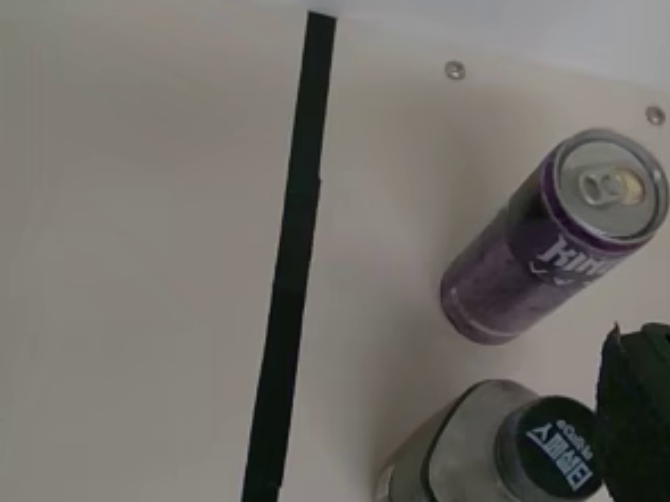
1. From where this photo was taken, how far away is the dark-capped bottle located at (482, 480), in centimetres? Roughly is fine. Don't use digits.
Thirty-four centimetres
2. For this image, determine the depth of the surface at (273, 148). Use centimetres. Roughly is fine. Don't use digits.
Fifty-two centimetres
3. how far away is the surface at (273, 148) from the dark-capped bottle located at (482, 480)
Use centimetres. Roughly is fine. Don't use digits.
Twenty-six centimetres
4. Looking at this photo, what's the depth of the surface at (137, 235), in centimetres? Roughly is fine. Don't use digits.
Forty-nine centimetres
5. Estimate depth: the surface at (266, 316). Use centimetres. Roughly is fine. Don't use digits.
Forty-nine centimetres
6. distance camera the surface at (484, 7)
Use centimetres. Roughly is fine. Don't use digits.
Fifty-five centimetres
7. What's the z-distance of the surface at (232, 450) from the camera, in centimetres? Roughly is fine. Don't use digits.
Forty-five centimetres
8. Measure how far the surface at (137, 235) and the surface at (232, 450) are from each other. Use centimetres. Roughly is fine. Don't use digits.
Thirteen centimetres
